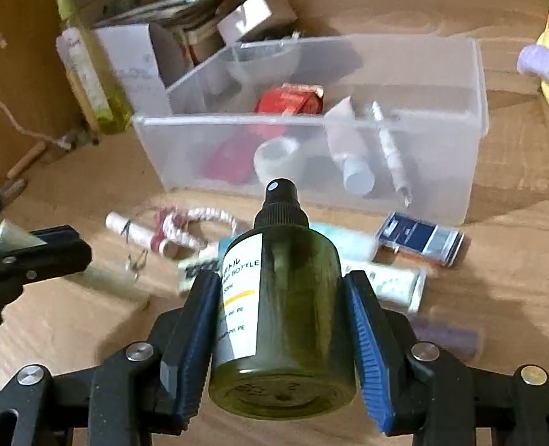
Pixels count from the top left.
(1) distance from camera to point (397, 200)?
Solution: Approx. 23.0 centimetres.
(2) Determine the additional camera distance of point (181, 81) over point (291, 162).
Solution: Approx. 7.0 centimetres.
(3) Does point (425, 329) sit beyond the 7 centimetres mark from the camera? Write 1 for yes and 0 for no.
Solution: 1
(4) Is point (389, 271) nearer to the point the photo was taken from than point (315, 64)? Write 1 for yes and 0 for no.
Solution: 1
(5) depth from camera for point (170, 206)
Solution: Approx. 31.3 centimetres.
(6) Taking depth into account, what's the distance between point (425, 329) and point (397, 200)?
Solution: Approx. 9.7 centimetres.
